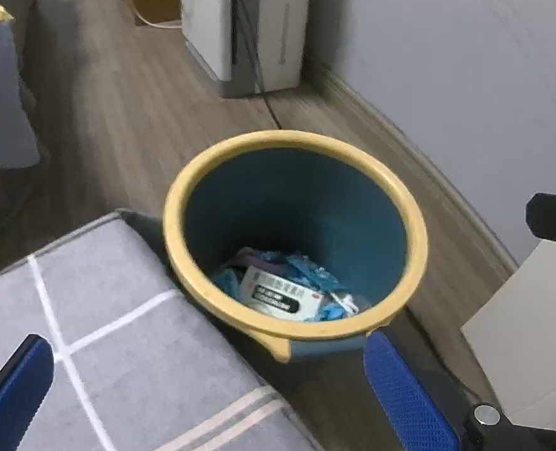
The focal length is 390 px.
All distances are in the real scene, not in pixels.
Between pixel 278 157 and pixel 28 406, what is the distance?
16.18 inches

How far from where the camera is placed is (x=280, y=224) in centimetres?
53.5

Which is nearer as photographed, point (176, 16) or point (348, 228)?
point (348, 228)

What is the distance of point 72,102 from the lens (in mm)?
918

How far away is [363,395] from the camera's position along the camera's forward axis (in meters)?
0.526

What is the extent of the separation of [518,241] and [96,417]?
69.1cm

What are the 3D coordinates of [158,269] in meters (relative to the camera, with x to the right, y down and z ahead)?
(-0.111, 0.041, 0.349)

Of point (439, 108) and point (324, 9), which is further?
point (324, 9)

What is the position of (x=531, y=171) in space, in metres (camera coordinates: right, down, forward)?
(0.434, -0.089, 0.551)

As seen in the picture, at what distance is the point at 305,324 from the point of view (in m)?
0.300

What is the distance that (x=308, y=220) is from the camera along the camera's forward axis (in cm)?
53.2

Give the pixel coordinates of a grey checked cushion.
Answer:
(110, 417)

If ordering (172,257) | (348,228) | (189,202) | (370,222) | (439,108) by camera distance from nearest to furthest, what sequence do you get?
(172,257) < (189,202) < (370,222) < (348,228) < (439,108)

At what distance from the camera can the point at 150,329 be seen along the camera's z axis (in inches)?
12.23

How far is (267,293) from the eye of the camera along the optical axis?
0.499 meters

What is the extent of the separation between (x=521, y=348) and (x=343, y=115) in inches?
28.01

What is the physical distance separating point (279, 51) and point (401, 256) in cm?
73.0

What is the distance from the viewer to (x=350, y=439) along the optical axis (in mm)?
479

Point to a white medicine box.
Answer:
(283,295)
